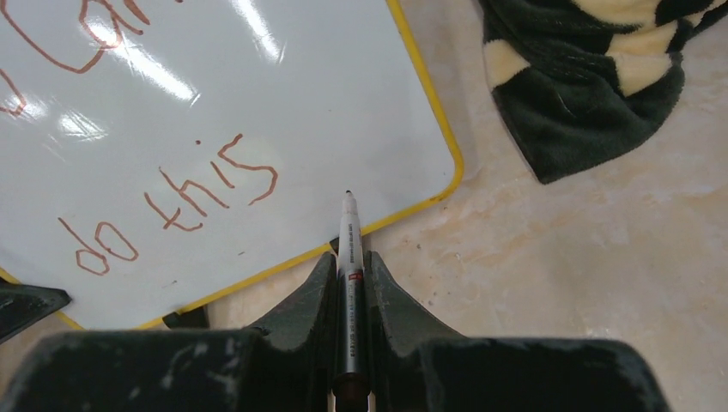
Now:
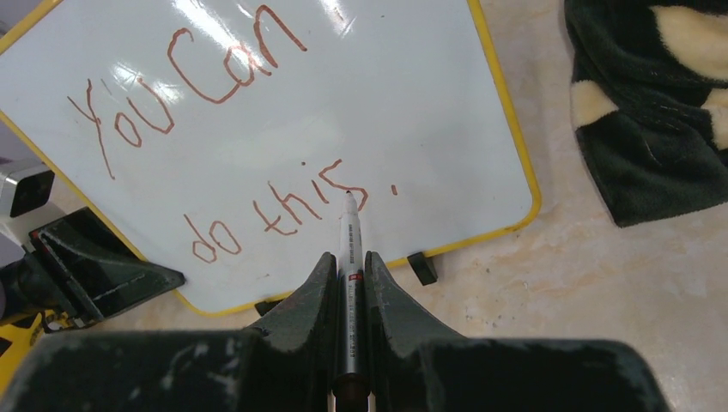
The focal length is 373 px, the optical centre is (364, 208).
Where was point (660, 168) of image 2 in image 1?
[575, 120]
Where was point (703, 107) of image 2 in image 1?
[607, 54]
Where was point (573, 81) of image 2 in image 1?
[485, 41]
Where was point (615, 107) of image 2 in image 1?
[527, 64]
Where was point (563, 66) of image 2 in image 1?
[474, 28]
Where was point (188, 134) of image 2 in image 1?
[44, 118]
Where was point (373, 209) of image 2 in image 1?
[284, 189]
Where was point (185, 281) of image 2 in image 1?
[69, 300]
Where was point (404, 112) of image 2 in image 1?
[303, 72]
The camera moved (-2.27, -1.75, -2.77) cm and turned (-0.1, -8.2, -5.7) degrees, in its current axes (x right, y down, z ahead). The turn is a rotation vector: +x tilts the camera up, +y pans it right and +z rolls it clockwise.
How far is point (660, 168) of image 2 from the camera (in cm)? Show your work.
Match in image 1: (575, 120)
Lens distortion: small
With the camera's turn undone = (575, 120) rotated by (0.1, 8.2, 5.7) degrees = (661, 137)
Disparity in y = 137 - 168 = -31 px
Pixels from centre = 137 - 208 = -71 px
Depth = (focal length * move down - pixels from centre * move ahead) / disparity = (373 * (-1.75) - (-71) * (-2.77)) / (-31) = (-652.75 - 196.67) / (-31) = -849.42 / (-31) = 27.4 cm
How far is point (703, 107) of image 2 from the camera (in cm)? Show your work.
Match in image 1: (607, 54)
Lens distortion: small
With the camera's turn undone = (607, 54) rotated by (0.1, 8.2, 5.7) degrees = (708, 66)
Disparity in y = 66 - 107 = -41 px
Pixels from centre = 66 - 208 = -142 px
Depth = (focal length * move down - pixels from centre * move ahead) / disparity = (373 * (-1.75) - (-142) * (-2.77)) / (-41) = (-652.75 - 393.34) / (-41) = -1046.09 / (-41) = 25.5 cm
